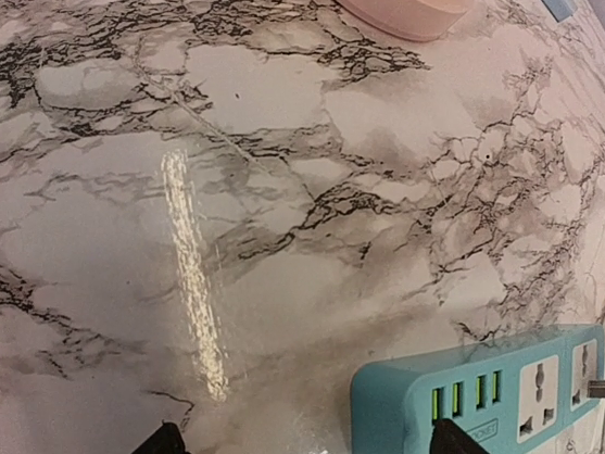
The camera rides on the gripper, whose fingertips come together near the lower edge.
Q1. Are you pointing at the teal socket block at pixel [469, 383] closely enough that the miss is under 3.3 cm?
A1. No.

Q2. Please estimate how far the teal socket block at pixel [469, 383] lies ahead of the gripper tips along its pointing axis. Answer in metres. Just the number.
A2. 0.022

